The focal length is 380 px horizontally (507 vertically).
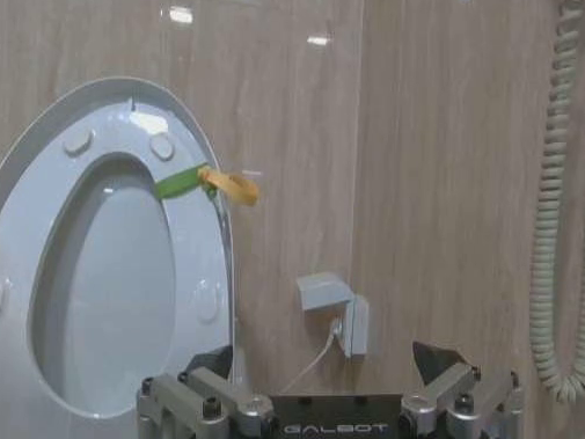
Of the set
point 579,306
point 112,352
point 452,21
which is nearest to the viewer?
point 579,306

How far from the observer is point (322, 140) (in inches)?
42.31

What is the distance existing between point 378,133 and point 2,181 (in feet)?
2.434

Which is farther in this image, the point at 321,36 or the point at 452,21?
the point at 321,36

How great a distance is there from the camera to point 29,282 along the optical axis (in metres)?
0.628

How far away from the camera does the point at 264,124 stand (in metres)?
1.067

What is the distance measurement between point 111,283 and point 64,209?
5.23 inches

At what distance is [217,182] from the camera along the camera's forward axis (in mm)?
646

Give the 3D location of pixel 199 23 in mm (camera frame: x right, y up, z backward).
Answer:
(-247, 392, -1040)

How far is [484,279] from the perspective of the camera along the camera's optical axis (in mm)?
464

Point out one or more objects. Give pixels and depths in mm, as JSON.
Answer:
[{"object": "raised lid", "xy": [6, 199], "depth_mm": 678}, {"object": "wall outlet box", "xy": [357, 326], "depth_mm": 932}]

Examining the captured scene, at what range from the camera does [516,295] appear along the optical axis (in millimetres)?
406

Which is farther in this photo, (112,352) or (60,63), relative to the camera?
(60,63)

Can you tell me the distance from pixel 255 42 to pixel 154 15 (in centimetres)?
26.9

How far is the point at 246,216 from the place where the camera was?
1.074 m

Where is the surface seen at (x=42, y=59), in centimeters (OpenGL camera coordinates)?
(-65.7, 31.4, -103.5)

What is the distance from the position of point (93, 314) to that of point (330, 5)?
2.669ft

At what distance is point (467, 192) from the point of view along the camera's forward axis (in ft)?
1.681
